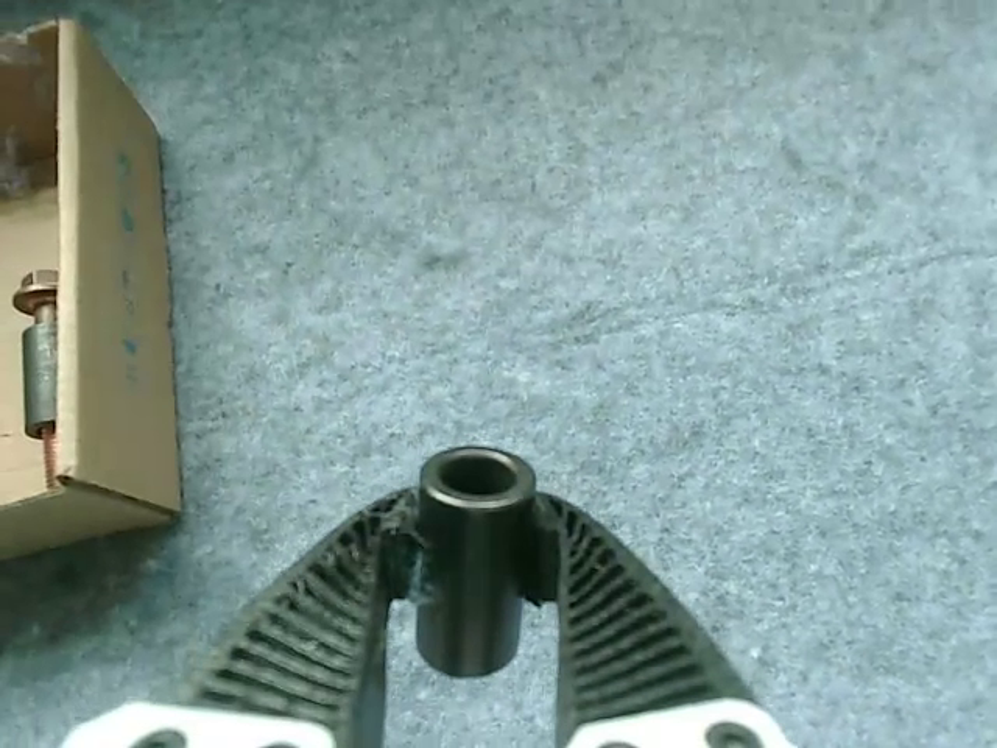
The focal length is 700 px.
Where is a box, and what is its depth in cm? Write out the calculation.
Location: (116, 310)
Edge pixels: (91, 38), (91, 536)
Size in the image = 536 - 38 = 498 px
Physical size ≈ 15.7 cm
Depth = focal length * physical size / size in the image = 700 * 15.7 / 498 = 22.1 cm
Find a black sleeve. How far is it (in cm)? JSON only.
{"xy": [471, 577], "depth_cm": 11.3}
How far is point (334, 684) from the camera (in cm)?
8.2
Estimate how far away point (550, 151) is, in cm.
25.0
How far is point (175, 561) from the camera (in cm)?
21.1
